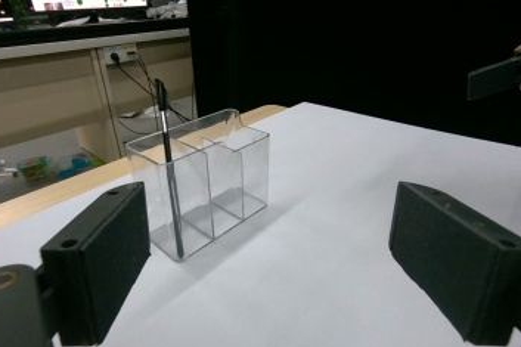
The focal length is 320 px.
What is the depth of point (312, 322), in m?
0.233
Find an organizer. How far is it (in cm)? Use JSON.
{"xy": [207, 188], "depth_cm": 27.9}
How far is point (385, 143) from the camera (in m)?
0.500
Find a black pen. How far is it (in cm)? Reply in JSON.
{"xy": [179, 231], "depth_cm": 27.5}
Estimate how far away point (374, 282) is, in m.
0.264
